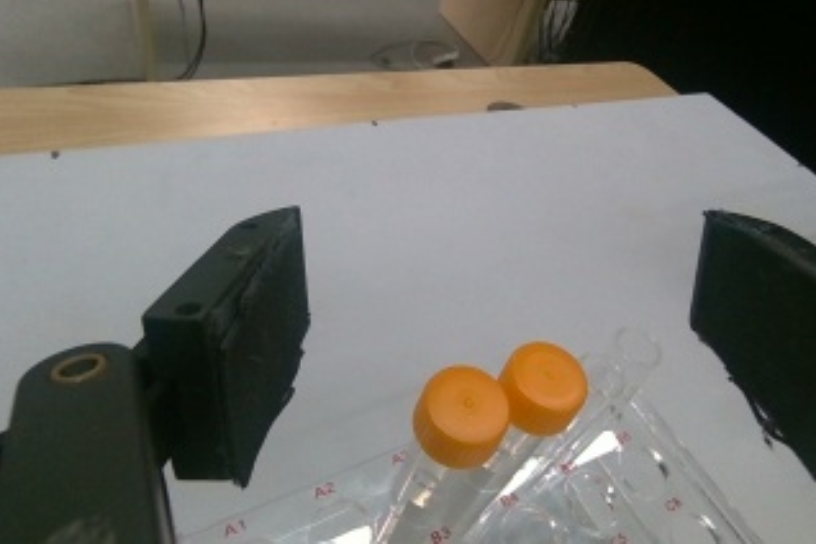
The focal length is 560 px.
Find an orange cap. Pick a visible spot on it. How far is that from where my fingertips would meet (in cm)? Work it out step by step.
Where the fingertips would meet: at (493, 246), depth ≈ 11.2 cm
Orange cap: at (460, 411), depth ≈ 12.4 cm
Ahead = object depth - fingertip depth = 12.4 - 11.2 = 1.2 cm
Right of the fingertips ≈ -0.6 cm
Down from the fingertips ≈ 3.7 cm
Straight-line distance = √(ahead² + right² + down²) = √(1.2² + (-0.6)² + 3.7²) = 3.9 cm
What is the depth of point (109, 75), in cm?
154.7
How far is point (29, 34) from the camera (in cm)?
158.8
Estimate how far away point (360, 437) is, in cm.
24.1
